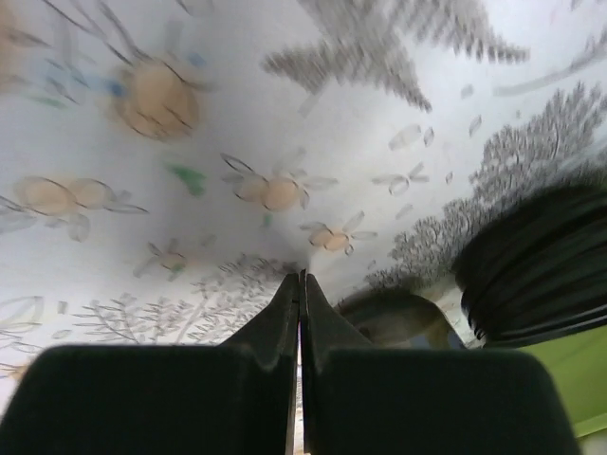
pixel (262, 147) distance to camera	9.9 cm
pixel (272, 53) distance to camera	8.0 cm
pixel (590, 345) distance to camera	23.1 cm
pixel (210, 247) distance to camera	12.4 cm
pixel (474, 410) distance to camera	3.0 cm
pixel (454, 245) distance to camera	16.9 cm
